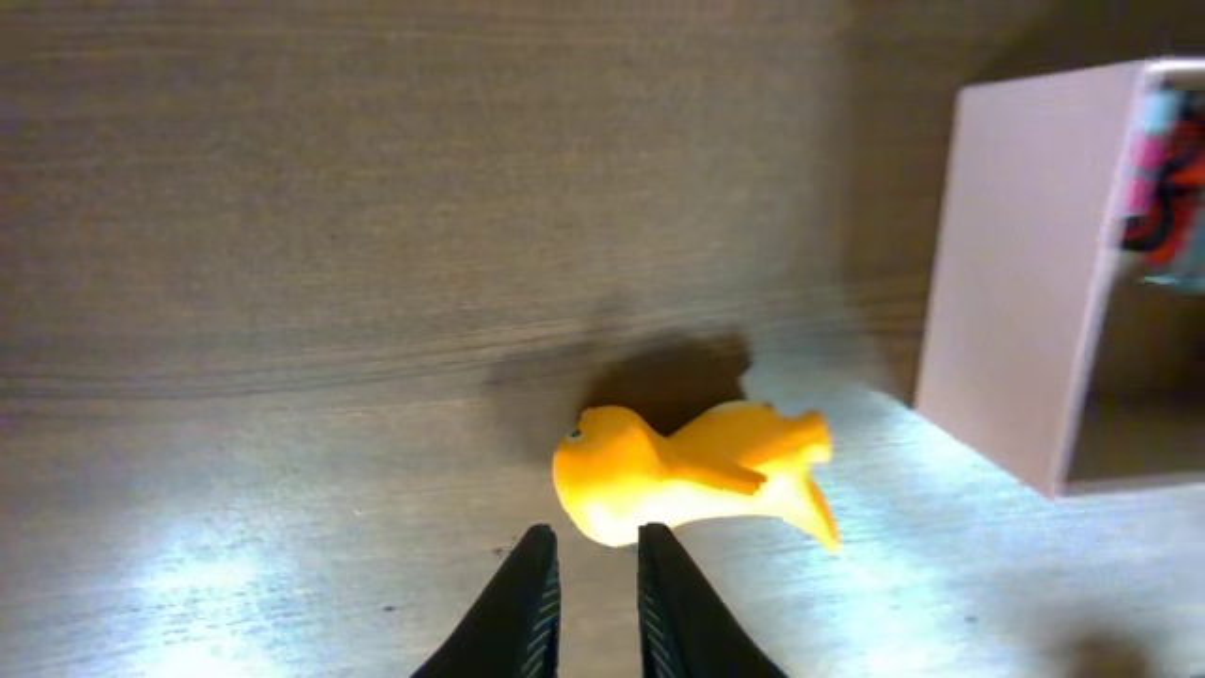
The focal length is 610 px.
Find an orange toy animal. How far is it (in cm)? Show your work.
Position in the image: (725, 469)
Edges: (552, 470), (810, 476)
Size in the image = sqrt((810 - 552)^2 + (476 - 470)^2) = 258 px
Real size ≈ 13.0 cm
Depth = focal length * real size / size in the image = 610 * 13.0 / 258 = 30.7 cm
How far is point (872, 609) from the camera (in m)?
0.417
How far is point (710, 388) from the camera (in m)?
0.353
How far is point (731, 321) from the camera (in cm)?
34.4
